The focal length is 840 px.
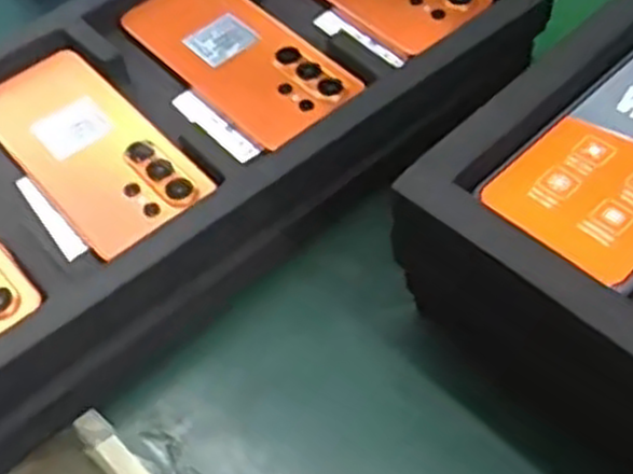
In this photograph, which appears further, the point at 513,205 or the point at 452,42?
the point at 452,42

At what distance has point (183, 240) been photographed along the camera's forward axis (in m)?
0.447

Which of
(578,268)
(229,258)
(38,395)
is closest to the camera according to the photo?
(578,268)

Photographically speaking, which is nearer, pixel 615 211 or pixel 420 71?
pixel 615 211

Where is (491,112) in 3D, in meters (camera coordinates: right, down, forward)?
(0.081, -0.058, 0.402)

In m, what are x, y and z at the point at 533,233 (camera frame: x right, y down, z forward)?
(0.094, -0.001, 0.374)

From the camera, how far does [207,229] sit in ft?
1.481

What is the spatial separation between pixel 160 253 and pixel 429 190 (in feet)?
0.489

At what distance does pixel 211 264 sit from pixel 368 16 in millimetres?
217

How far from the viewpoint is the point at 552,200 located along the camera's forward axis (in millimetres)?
382

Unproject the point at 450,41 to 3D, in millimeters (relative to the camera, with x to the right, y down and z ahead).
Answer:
(81, -120, 528)

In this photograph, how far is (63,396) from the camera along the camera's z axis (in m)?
0.428

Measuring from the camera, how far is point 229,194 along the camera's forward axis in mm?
462

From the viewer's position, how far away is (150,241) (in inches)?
17.47

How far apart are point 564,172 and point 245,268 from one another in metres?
0.184

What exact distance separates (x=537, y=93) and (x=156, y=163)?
8.42 inches

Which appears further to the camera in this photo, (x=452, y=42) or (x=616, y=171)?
(x=452, y=42)

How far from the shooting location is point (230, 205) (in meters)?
0.458

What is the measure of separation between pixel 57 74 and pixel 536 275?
0.337 metres

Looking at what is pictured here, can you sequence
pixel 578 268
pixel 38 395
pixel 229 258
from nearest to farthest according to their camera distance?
pixel 578 268
pixel 38 395
pixel 229 258

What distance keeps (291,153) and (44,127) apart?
0.160 metres

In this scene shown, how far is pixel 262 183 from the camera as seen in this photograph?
0.466 m

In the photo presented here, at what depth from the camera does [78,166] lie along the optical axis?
1.626 ft
